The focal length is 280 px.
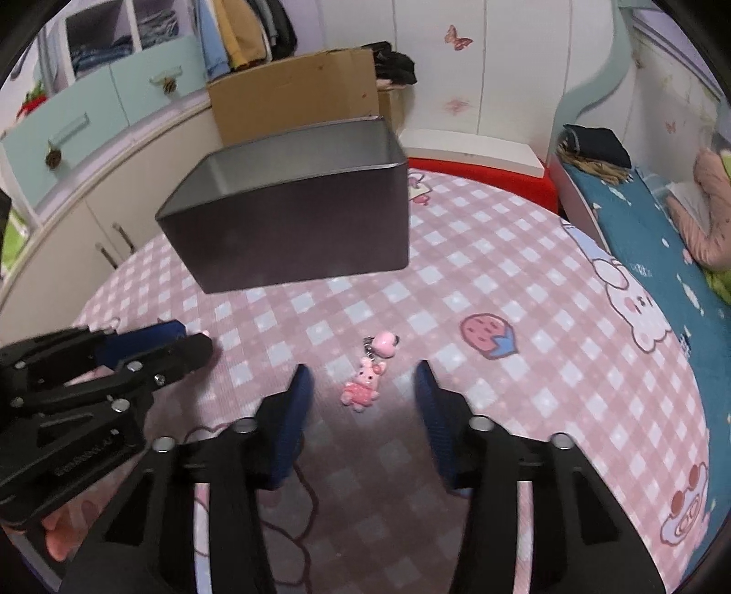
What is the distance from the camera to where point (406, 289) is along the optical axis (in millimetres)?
159

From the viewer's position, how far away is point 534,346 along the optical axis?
127mm

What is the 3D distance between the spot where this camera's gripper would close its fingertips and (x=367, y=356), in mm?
14

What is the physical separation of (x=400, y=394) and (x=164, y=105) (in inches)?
40.30

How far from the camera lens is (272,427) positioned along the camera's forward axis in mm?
79

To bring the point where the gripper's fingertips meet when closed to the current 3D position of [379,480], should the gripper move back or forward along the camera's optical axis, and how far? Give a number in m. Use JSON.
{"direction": "back", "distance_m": 0.029}

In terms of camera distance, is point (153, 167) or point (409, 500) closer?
point (409, 500)

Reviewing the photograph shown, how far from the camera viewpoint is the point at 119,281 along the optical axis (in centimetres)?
20.6

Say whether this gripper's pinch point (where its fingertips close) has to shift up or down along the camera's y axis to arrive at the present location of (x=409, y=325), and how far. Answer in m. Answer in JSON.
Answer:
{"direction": "up", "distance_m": 0.026}

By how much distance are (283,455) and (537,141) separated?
155.6 centimetres

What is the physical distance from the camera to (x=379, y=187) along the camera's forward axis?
12.4 centimetres

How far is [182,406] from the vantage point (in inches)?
4.98

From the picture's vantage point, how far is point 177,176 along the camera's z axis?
63.7cm

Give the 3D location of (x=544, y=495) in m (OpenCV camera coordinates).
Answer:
(0.048, 0.050, 0.050)

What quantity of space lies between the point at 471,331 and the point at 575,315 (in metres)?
0.072

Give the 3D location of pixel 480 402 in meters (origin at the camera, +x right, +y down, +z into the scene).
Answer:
(0.055, 0.044, 0.115)

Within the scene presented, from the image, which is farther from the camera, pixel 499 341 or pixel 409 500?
pixel 499 341

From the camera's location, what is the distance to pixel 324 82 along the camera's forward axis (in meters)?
0.529

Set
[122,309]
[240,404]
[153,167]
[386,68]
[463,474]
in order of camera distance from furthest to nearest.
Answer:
[386,68], [153,167], [122,309], [240,404], [463,474]

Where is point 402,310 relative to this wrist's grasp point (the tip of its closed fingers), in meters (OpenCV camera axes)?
(0.021, -0.033, 0.022)

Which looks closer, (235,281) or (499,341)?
(499,341)

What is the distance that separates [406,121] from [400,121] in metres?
0.108

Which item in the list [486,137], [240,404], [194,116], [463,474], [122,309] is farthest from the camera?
[486,137]

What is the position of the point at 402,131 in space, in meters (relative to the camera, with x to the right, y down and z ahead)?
(0.200, -0.830, 1.164)

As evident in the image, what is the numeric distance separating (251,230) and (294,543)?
0.152 meters

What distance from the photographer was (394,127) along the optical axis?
3.299 feet

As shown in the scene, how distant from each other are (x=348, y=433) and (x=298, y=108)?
77.3 cm
